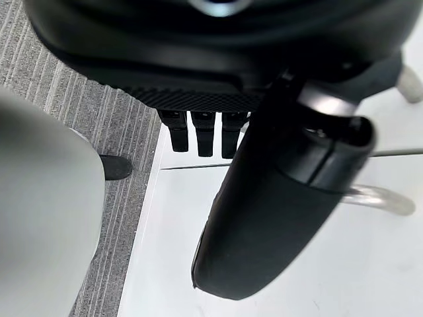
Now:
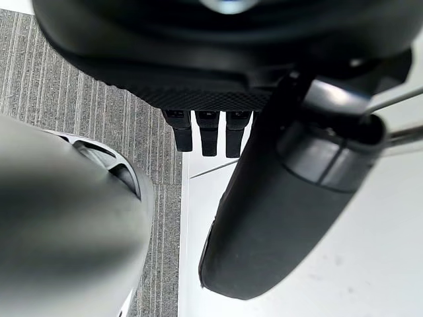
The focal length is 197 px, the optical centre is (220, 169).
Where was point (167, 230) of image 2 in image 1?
[127, 214]
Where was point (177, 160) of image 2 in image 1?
[150, 148]
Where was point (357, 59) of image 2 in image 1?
on the gripper
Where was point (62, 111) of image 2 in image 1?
[38, 74]
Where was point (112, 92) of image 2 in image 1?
hidden
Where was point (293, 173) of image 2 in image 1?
on the gripper
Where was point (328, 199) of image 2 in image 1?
on the gripper
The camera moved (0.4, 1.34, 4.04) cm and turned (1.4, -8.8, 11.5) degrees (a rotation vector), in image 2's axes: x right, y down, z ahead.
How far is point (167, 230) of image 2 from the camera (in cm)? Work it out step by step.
In image 1: (127, 214)
Lens distortion: small
With the camera's turn undone = (127, 214) rotated by (-1.4, 8.8, -11.5) degrees = (172, 230)
Shift in x = 172 − 167 = 5 px, too small to triangulate
Depth ≈ 58.3 cm
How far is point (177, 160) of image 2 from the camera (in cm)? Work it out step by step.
In image 1: (150, 148)
Lens distortion: small
With the camera's turn undone = (150, 148) rotated by (-1.4, 8.8, -11.5) degrees = (180, 164)
Shift in y = 164 − 160 = 4 px, too small to triangulate
Depth ≈ 61.5 cm
